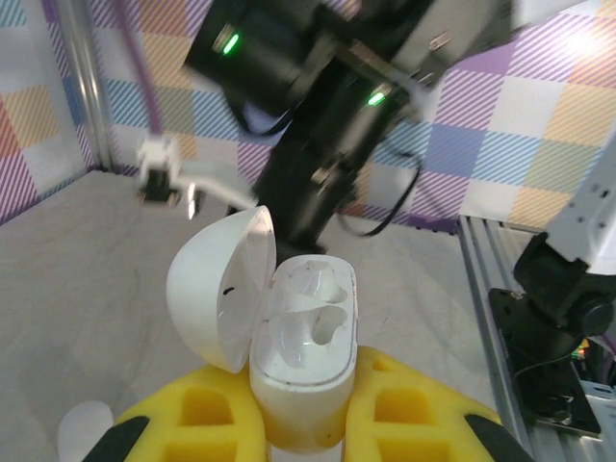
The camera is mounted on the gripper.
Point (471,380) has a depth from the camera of 409 mm.
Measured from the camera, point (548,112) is 594 mm away.
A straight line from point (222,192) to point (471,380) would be 346 mm long.
